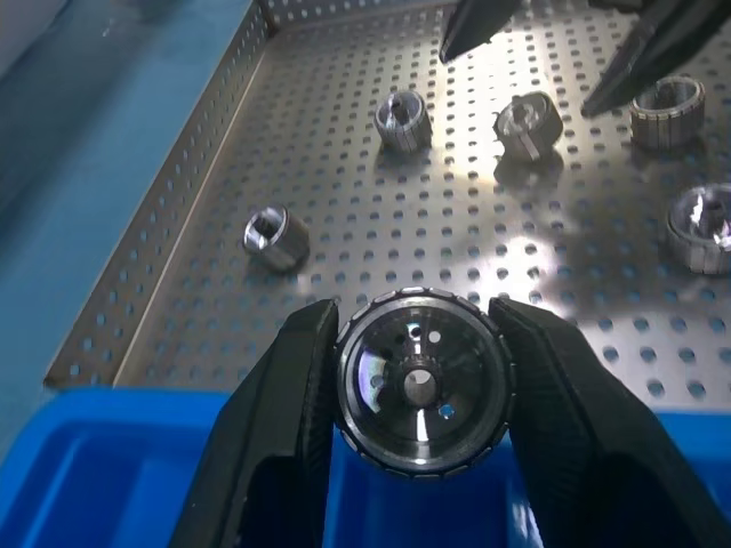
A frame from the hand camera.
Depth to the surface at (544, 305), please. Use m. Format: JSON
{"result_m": 0.216}

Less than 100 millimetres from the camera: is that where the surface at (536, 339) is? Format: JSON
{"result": true}

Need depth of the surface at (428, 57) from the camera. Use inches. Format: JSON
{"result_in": 14.0}

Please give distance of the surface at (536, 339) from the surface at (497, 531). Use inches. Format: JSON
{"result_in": 4.4}

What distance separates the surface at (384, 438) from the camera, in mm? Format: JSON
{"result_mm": 87}

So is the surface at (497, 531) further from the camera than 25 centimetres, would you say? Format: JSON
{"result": false}

